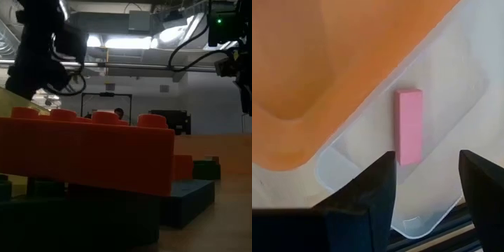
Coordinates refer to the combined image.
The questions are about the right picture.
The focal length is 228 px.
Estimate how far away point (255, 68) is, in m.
0.173
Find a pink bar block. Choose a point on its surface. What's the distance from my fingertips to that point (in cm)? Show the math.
Where the fingertips would meet: pixel (427, 164), depth ≈ 10.9 cm
Pink bar block: pixel (409, 126), depth ≈ 22.3 cm
Forward = object depth − fingertip depth = 22.3 − 10.9 = 11.4 cm
Right of the fingertips ≈ -0.6 cm
Down from the fingertips ≈ -1.8 cm
Total distance = √(forward² + right² + down²) = √(11.4² + (-0.6)² + (-1.8)²) = 11.6 cm
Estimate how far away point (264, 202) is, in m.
0.208
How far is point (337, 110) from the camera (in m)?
0.164
